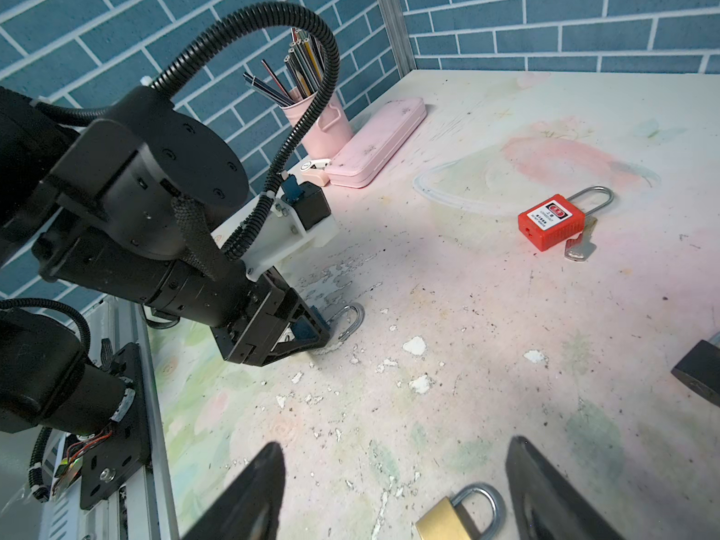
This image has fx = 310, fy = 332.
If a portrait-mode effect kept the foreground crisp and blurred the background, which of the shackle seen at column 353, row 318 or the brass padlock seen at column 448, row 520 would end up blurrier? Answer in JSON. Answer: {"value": "the shackle"}
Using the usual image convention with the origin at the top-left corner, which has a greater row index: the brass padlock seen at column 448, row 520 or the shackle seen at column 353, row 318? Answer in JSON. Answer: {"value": "the brass padlock"}
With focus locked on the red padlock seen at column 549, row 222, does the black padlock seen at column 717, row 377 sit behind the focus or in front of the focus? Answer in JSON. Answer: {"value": "in front of the focus"}
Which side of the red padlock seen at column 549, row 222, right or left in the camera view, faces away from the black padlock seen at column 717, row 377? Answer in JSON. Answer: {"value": "left"}
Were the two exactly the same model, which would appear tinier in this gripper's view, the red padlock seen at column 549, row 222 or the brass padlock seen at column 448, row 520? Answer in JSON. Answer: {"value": "the red padlock"}
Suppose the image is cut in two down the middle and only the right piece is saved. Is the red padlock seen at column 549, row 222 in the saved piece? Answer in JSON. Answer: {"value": "yes"}
